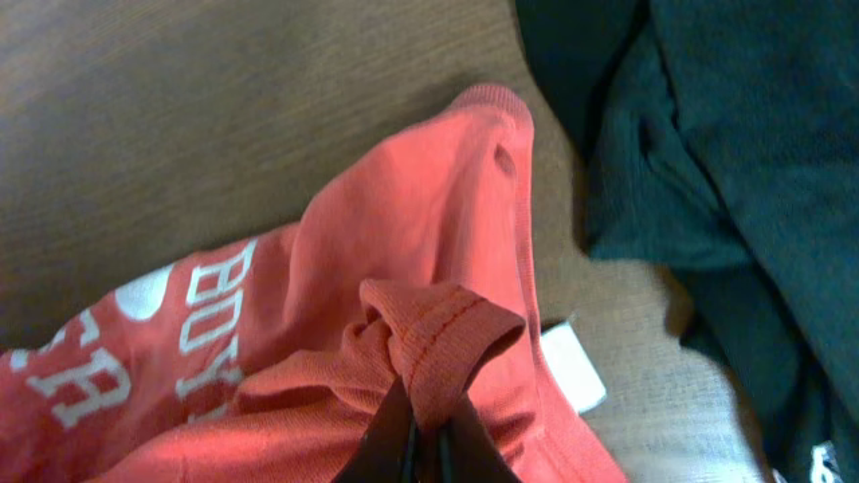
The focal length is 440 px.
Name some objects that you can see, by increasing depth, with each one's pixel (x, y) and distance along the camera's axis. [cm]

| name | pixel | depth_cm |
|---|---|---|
| dark green cloth | [718, 140] | 14.8 |
| white tag | [568, 364] | 18.5 |

